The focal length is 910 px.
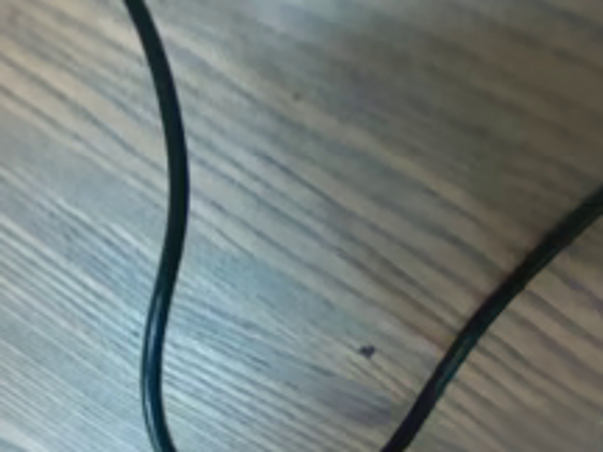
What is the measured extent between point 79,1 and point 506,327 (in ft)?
0.516

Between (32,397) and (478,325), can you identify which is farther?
(32,397)

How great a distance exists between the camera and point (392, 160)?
0.263 m

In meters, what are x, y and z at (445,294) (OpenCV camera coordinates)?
(0.040, 0.019, 0.275)

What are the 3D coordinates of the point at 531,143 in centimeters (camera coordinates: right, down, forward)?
(6.0, -2.3, 25.4)

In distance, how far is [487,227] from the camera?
0.265 metres

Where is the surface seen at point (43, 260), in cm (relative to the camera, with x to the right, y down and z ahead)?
(-8.7, 1.2, 30.1)

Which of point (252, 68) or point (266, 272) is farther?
point (266, 272)

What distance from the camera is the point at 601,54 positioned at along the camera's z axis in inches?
9.51

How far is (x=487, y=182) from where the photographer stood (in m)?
0.260

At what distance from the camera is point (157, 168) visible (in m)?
0.279

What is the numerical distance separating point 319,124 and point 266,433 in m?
0.107

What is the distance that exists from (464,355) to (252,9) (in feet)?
0.386

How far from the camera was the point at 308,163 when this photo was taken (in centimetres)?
26.9

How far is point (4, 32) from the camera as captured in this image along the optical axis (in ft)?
0.895

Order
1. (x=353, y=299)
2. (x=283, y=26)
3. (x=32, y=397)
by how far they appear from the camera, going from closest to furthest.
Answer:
(x=283, y=26) → (x=353, y=299) → (x=32, y=397)

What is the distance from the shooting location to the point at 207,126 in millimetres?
271

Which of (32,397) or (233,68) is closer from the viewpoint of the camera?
(233,68)

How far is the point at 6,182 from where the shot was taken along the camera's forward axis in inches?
11.54

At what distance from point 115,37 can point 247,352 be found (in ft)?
0.355

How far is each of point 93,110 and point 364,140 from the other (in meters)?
0.084

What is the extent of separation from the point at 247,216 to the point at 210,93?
0.039 meters

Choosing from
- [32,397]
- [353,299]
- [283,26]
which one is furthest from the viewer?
[32,397]
